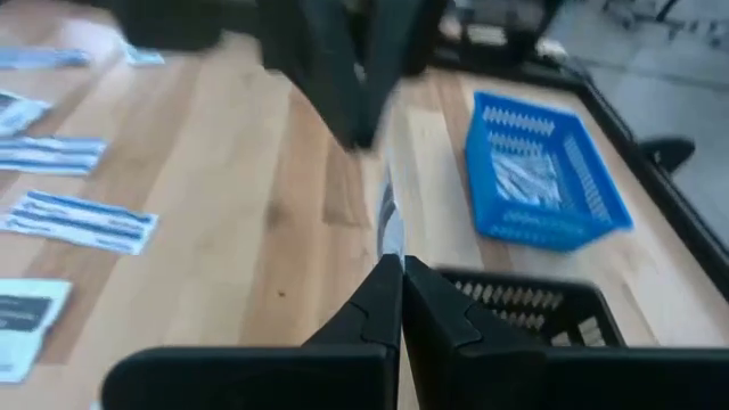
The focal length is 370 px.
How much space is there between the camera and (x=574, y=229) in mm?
290

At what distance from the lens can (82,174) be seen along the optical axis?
278mm

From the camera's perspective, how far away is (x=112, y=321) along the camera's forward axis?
0.706 ft

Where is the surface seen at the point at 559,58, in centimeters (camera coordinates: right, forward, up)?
(30.7, 57.8, 23.1)

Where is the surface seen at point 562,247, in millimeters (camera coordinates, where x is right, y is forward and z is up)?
(169, 315, -36)

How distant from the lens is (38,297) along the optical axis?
215 millimetres

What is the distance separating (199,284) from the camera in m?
0.241

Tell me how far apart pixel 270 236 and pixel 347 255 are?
0.060 meters

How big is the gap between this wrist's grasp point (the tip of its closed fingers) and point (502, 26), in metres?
0.134

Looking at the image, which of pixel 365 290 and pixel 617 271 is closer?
pixel 365 290

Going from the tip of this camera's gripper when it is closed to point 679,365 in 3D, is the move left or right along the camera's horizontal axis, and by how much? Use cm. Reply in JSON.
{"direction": "right", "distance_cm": 1.9}

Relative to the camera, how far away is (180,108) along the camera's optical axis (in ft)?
1.146

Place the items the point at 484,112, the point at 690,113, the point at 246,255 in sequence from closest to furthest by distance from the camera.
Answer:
the point at 246,255
the point at 484,112
the point at 690,113

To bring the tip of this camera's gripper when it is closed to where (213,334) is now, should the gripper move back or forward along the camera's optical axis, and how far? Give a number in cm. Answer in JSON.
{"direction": "forward", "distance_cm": 11.3}

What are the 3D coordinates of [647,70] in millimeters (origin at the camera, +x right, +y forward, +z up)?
(2498, 3241, 1197)

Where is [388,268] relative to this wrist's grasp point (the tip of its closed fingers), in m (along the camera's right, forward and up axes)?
(-0.004, -0.014, 0.002)

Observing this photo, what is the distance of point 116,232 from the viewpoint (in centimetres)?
25.3

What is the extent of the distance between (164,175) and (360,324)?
282 millimetres

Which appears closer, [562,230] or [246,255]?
[246,255]

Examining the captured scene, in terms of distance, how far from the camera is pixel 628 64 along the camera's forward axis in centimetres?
325.9

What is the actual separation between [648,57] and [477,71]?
406.2cm

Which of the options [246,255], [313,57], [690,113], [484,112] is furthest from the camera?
[690,113]

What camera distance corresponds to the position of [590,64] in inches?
122.35

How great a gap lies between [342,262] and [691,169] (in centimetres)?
290.8

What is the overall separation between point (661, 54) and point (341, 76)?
187.84 inches

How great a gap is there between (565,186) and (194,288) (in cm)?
33.3

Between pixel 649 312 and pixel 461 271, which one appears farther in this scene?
pixel 649 312
